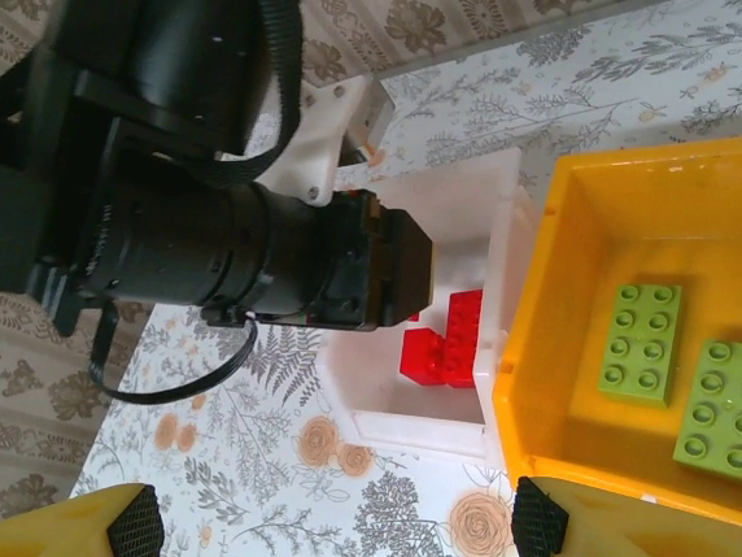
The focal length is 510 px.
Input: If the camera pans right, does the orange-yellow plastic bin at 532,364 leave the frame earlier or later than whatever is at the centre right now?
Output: later
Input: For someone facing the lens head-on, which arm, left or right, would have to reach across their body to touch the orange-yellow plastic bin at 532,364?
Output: right
